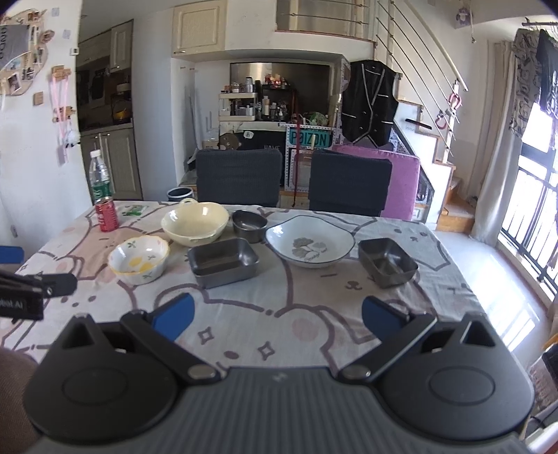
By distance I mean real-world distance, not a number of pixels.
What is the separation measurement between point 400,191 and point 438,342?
2123 millimetres

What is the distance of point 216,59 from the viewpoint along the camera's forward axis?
6.766ft

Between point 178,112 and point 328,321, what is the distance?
7.667 feet

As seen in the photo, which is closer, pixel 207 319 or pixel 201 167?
pixel 207 319

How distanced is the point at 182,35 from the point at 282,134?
1.287 metres

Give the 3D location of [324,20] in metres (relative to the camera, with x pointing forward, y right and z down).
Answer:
(1.839, 0.442, -2.108)

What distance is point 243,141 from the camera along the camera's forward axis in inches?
85.79

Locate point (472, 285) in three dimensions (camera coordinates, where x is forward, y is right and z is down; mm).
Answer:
(1622, 1537, 379)

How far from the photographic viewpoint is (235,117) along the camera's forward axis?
2.084 m

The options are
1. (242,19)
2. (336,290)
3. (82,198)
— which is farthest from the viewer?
(242,19)

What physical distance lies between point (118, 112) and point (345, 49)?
2.153 meters

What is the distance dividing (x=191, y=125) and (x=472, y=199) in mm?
3258

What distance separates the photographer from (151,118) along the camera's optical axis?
6.540 ft

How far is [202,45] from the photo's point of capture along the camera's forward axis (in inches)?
64.54

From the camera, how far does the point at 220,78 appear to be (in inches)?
87.95

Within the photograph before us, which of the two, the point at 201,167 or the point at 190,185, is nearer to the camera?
the point at 201,167

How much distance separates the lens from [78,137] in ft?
3.285

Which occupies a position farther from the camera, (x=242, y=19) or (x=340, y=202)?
(x=242, y=19)

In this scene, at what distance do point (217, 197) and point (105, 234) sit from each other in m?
0.607

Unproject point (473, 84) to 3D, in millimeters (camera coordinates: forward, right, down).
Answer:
(1870, 2139, -1682)

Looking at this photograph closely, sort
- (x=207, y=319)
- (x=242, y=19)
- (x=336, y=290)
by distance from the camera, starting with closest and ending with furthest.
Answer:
(x=207, y=319), (x=336, y=290), (x=242, y=19)

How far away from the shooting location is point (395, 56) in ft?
5.197

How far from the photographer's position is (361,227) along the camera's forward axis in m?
0.731
